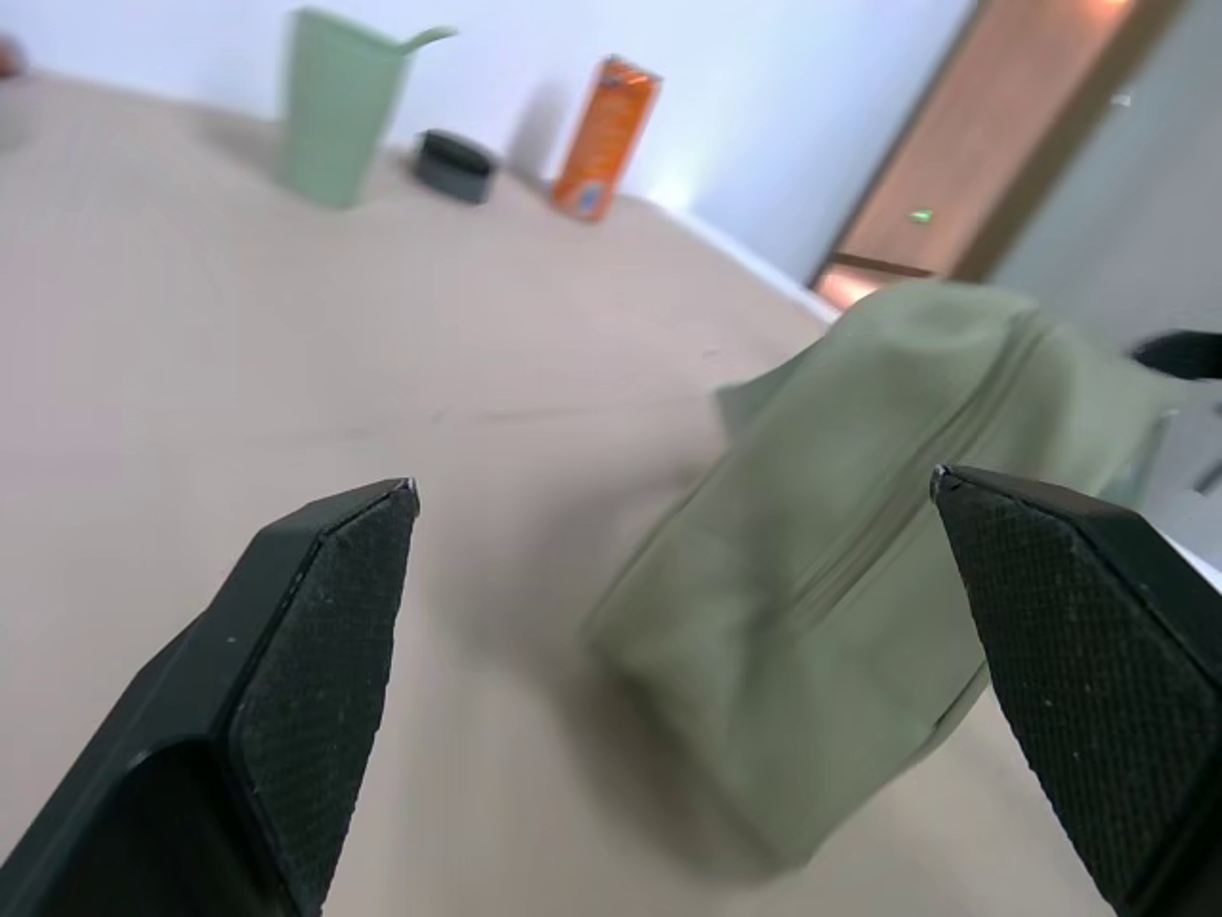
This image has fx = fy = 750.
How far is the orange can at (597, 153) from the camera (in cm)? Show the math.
Actual span ≈ 14.2 cm
Endpoints: (572, 215), (634, 67)
Span in the image = sqrt((634 - 572)^2 + (215 - 67)^2) = 160 px
Distance from the camera = focal length * actual span / span in the image = 750 * 14.2 / 160 = 66.6 cm
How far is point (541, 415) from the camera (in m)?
0.39
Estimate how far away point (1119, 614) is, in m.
0.07
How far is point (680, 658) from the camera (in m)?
0.22
